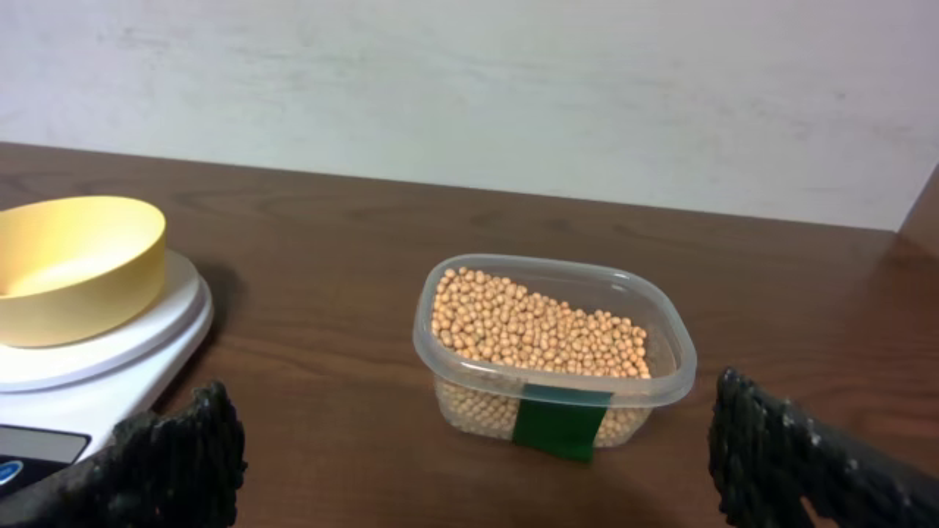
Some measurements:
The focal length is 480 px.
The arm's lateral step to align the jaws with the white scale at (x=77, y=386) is 222 mm to the left.
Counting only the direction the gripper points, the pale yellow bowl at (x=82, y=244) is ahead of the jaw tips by 230 mm.
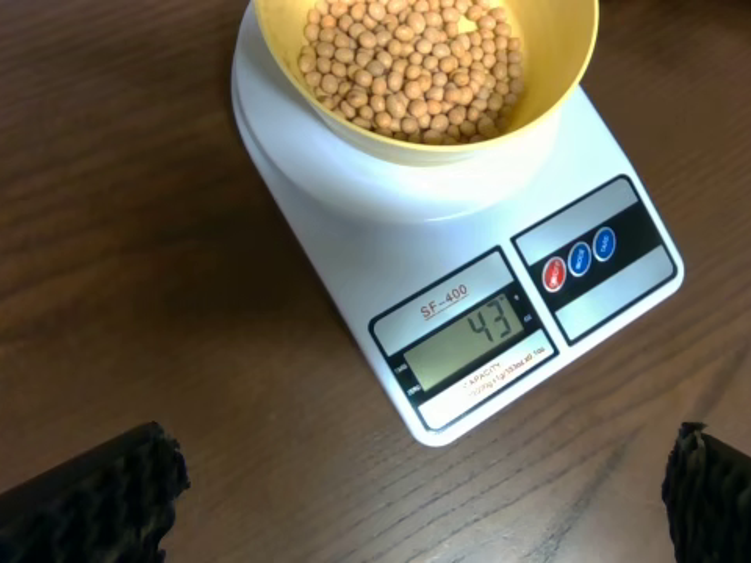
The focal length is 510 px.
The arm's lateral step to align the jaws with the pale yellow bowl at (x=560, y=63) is 50 mm to the right.
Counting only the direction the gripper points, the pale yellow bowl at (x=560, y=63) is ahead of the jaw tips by 136 mm.
